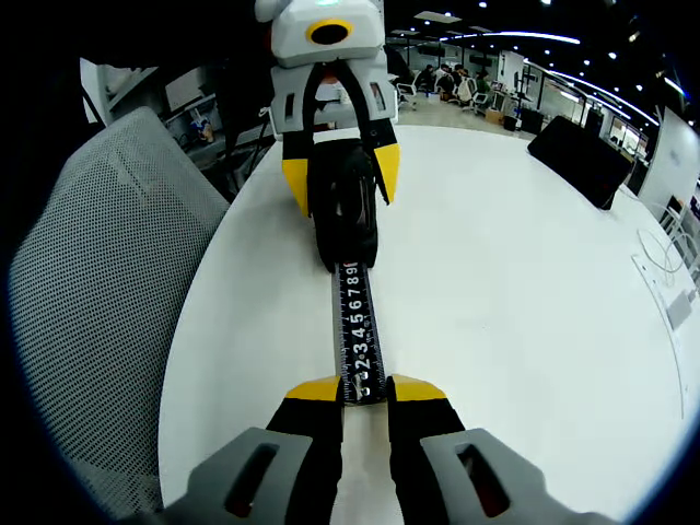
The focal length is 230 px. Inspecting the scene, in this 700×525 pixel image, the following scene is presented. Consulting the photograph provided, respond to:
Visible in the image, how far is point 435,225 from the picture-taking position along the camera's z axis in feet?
0.687

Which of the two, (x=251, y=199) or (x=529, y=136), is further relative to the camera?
(x=529, y=136)

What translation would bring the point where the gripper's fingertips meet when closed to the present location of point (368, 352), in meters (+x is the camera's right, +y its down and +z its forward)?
(0.001, -0.014, 0.003)

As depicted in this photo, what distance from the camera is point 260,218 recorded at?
0.241 meters

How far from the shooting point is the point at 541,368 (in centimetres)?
11.2

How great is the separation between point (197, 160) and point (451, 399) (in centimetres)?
132.4

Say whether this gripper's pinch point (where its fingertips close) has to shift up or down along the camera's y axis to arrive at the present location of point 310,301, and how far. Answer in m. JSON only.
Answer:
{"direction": "up", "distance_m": 0.039}

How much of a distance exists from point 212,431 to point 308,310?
11.3 cm

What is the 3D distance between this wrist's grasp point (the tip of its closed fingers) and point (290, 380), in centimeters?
4.7

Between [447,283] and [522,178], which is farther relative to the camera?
[522,178]

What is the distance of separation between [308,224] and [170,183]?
7.42 inches

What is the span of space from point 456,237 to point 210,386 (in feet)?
0.761

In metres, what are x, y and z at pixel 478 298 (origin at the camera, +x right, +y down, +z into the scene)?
(0.087, 0.021, 0.154)

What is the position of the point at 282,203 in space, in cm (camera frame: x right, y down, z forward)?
(-9.0, -7.7, 25.5)

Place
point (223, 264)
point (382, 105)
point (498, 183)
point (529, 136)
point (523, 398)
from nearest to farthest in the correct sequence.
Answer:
point (523, 398), point (382, 105), point (223, 264), point (498, 183), point (529, 136)

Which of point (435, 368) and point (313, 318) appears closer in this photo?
point (435, 368)

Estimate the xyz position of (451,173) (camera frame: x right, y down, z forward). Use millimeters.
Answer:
(125, -131, 281)

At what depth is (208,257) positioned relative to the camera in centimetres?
20.6

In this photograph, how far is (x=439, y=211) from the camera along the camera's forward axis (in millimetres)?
224

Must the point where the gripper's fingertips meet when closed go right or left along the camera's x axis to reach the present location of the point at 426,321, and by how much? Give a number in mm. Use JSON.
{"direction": "right", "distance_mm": 40}

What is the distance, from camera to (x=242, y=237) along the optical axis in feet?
0.725

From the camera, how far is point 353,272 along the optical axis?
0.540ft

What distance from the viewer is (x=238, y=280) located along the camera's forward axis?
0.182 m

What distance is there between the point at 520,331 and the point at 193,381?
238 millimetres

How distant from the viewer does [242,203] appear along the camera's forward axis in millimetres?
268

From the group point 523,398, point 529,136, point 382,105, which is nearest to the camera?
point 523,398

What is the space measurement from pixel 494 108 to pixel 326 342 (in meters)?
4.987
